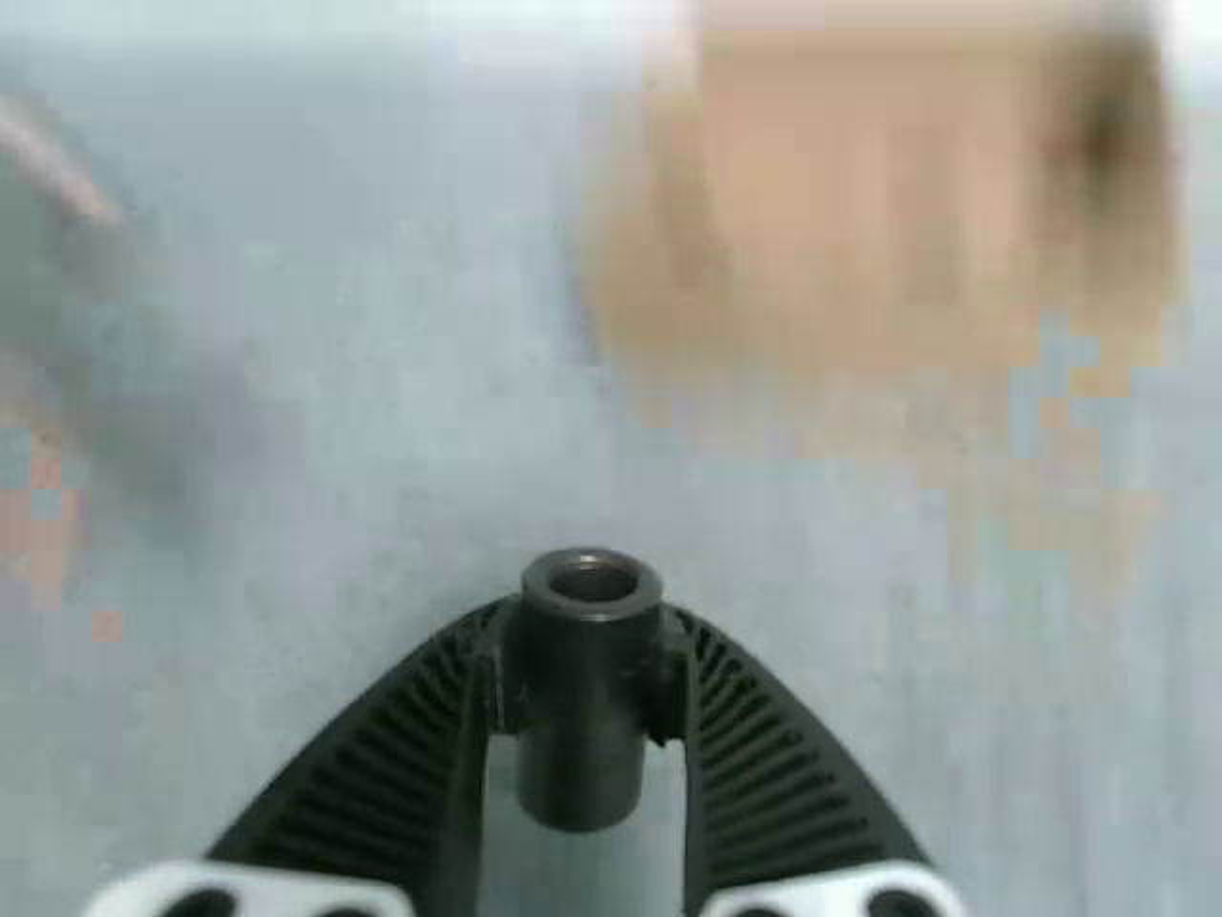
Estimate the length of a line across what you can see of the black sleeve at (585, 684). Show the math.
Real span ≈ 4.0 cm
Edges: (585, 549), (585, 831)
Apparent span = 831 - 549 = 282 px
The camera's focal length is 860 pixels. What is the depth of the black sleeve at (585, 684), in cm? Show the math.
Distance from the camera = focal length × real span / apparent span = 860 × 4.0 / 282 = 12.2 cm
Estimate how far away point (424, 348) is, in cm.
30.3
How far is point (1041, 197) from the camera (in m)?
0.30
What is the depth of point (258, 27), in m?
0.52
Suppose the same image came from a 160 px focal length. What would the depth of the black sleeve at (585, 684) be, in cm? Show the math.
Distance from the camera = focal length × real span / apparent span = 160 × 4.0 / 282 = 2.3 cm
